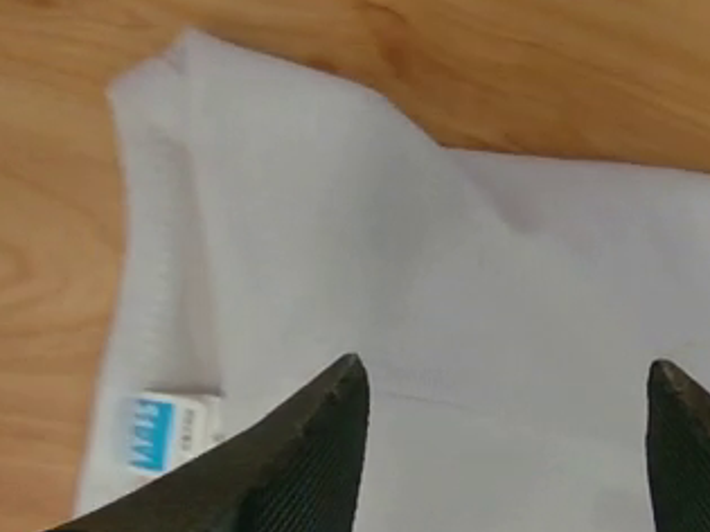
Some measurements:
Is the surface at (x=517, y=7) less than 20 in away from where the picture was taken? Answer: Yes.
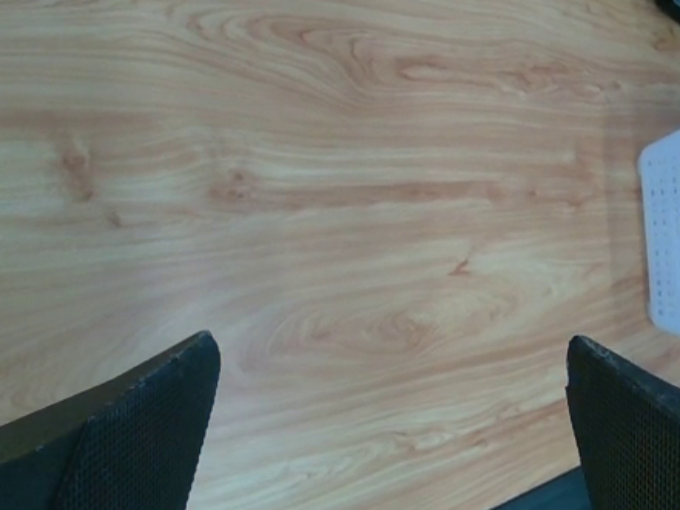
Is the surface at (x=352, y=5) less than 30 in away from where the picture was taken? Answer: Yes.
